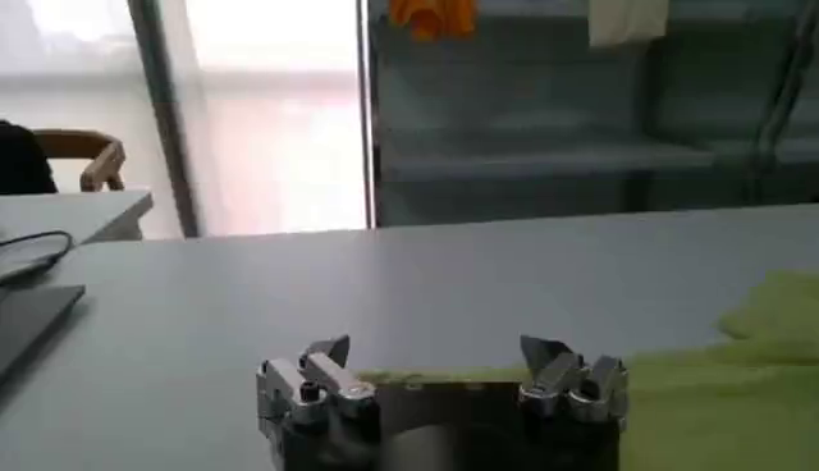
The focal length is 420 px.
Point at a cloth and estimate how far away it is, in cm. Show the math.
Location: (439, 19)
Edges: (392, 20), (474, 20)
Apparent span = 474 - 392 = 82 px
Actual span ≈ 17.5 cm
Distance from the camera = focal length · actual span / apparent span = 420 · 17.5 / 82 = 89.6 cm
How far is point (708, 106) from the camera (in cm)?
131.9
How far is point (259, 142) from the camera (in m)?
1.533
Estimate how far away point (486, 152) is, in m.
1.103
